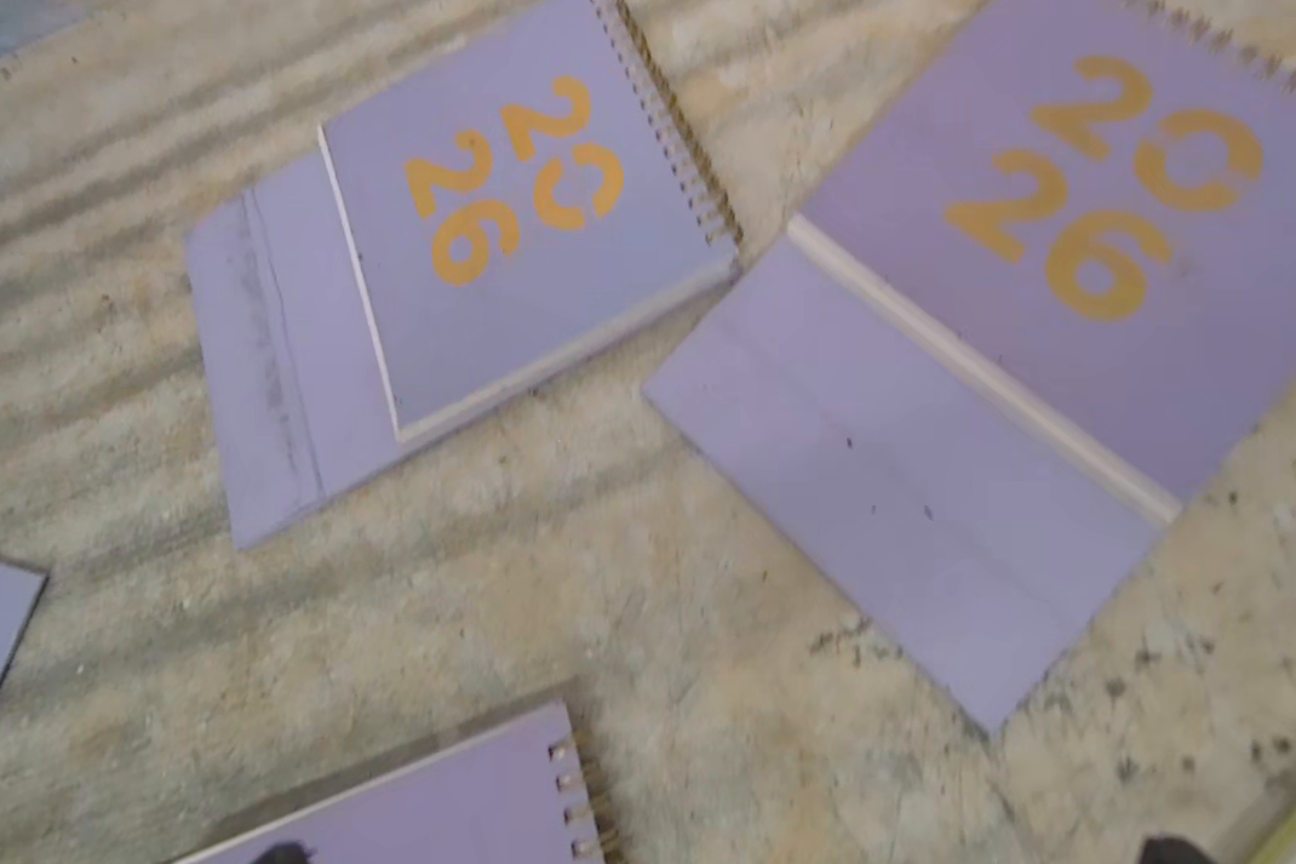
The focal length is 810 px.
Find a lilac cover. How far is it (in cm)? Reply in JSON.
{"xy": [1171, 377], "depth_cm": 23.9}
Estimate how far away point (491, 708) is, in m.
0.263
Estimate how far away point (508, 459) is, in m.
0.293
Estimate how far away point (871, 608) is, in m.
0.244
